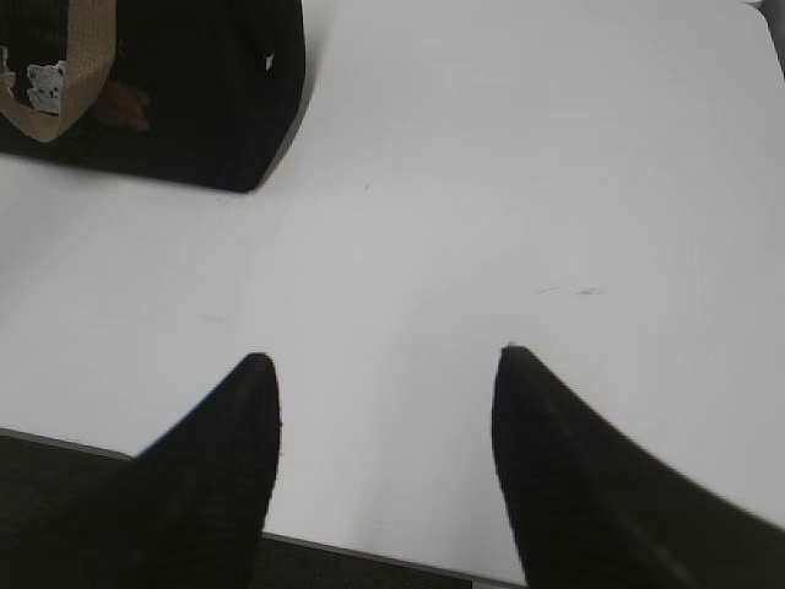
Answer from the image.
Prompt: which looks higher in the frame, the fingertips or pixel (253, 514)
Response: the fingertips

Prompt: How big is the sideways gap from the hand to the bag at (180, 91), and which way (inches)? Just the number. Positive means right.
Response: -5.3

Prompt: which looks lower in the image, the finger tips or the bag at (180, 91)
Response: the finger tips

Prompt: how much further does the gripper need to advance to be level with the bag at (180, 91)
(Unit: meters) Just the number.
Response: 0.326

